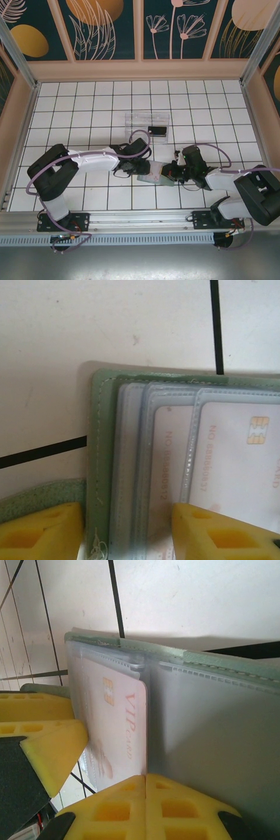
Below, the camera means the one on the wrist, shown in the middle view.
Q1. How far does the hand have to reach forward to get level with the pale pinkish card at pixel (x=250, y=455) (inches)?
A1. 0.5 in

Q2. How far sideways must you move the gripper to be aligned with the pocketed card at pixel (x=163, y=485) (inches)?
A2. 0.6 in right

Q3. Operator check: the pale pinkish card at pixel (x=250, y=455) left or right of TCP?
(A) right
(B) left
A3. A

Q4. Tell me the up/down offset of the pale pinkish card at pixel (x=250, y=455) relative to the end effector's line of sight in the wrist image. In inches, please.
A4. 0.7 in up

